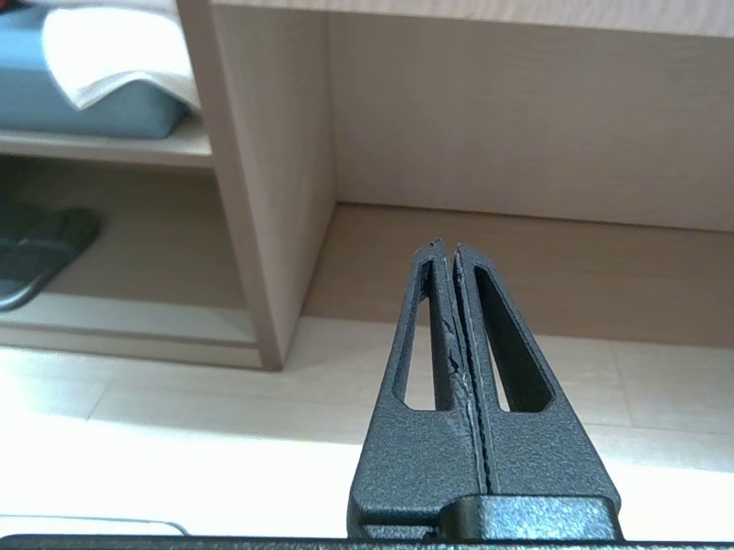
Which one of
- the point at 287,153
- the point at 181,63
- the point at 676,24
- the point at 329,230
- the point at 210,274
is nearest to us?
the point at 676,24

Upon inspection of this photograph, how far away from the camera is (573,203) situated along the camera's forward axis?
1.188 m

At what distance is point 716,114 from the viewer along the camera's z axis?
974 mm

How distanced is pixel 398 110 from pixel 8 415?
36.59 inches

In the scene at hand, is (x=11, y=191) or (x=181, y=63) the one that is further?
(x=11, y=191)

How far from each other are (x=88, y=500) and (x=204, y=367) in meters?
0.266

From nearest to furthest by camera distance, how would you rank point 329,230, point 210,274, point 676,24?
point 676,24
point 210,274
point 329,230

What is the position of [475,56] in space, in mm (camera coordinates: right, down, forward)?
(224, -446, 985)

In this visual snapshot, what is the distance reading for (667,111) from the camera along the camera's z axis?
0.987 meters

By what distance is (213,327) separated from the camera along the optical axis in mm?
907

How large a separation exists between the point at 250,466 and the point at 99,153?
501 mm

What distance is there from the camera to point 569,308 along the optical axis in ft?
3.304

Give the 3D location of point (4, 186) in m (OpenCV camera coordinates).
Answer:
(-0.835, -0.207, 1.218)

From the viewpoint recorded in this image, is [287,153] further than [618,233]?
No

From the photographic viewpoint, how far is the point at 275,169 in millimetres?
762

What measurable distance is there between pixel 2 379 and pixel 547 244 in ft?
3.721

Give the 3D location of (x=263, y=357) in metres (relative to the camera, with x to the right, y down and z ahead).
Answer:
(-0.182, 0.148, 0.902)

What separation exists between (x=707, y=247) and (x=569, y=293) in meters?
0.420

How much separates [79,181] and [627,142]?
1.292 meters

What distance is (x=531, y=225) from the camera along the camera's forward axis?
1.207 meters

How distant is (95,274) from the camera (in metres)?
1.016

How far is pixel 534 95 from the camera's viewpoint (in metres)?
1.018

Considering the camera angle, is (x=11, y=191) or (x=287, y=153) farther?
(x=11, y=191)
